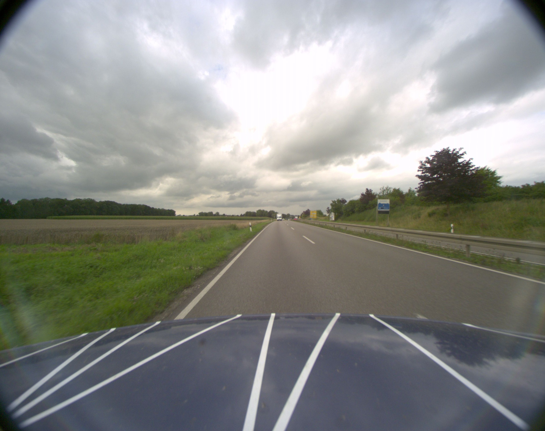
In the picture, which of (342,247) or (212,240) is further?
(212,240)

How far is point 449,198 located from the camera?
983 inches

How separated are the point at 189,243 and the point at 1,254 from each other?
23.7 ft

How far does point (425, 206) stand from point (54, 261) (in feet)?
160

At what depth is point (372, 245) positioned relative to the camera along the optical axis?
403 inches

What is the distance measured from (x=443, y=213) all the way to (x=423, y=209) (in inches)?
413

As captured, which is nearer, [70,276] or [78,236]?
[70,276]

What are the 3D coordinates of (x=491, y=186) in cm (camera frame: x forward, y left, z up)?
(2944, -3355, 480)

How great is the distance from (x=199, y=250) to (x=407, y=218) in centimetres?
3923

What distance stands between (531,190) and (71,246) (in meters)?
41.6

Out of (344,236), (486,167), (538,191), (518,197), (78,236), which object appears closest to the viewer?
(78,236)

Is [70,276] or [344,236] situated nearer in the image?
[70,276]

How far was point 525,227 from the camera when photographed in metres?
16.2

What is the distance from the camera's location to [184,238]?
40.0 ft

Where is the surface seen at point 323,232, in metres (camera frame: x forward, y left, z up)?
(19.29, -4.98, -1.44)

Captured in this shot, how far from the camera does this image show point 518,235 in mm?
15743

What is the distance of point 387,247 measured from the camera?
9634 millimetres

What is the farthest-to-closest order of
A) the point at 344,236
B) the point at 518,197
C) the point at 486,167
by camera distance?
the point at 486,167
the point at 518,197
the point at 344,236

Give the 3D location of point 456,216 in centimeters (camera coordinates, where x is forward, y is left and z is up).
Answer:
(2466, -2356, 10)

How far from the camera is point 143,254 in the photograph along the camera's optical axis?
781 centimetres

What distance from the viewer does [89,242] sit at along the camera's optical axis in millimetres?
10761

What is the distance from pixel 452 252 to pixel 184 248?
12.8 m

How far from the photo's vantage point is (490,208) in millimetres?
22107
